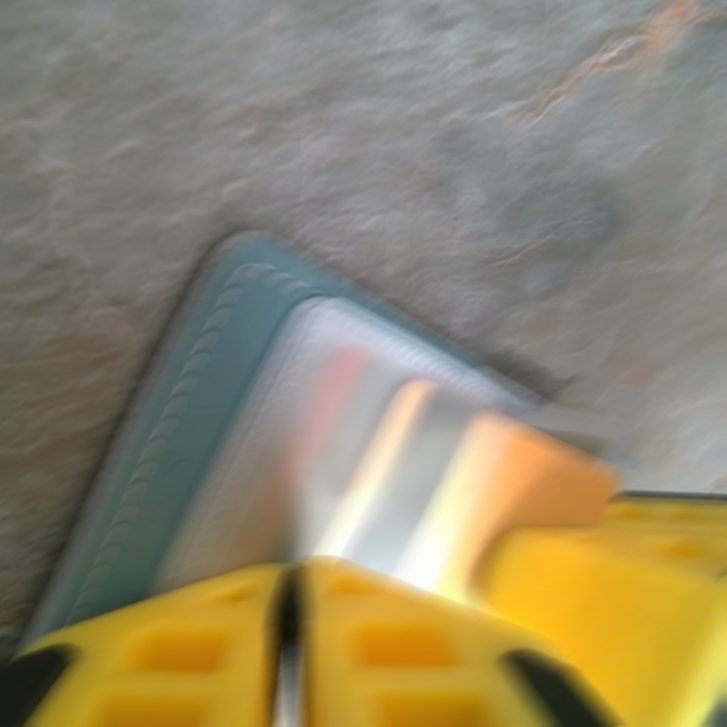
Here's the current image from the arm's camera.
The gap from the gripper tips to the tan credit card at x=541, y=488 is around five centimetres.
